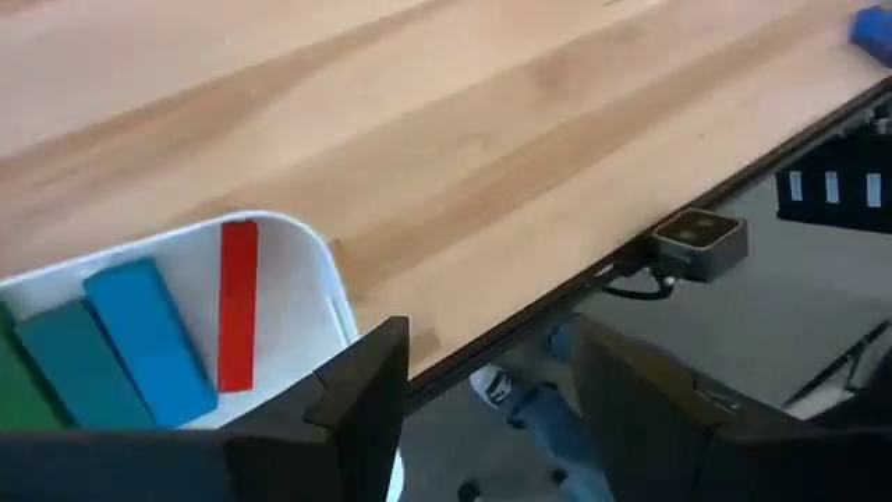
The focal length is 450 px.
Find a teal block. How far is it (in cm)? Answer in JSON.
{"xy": [70, 370], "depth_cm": 18.6}
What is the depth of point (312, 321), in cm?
24.0
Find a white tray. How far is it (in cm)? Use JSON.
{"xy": [314, 279], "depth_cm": 23.6}
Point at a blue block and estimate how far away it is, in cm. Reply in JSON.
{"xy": [147, 342], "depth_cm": 19.7}
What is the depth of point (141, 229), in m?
0.201
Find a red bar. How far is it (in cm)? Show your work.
Position in the image: (239, 307)
Edge pixels: (235, 392), (240, 222)
Apparent span = sqrt((240 - 235)^2 + (392 - 222)^2) = 170 px
True span ≈ 8.7 cm
Depth = focal length * true span / apparent span = 450 * 8.7 / 170 = 23.0 cm
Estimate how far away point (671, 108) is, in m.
0.317
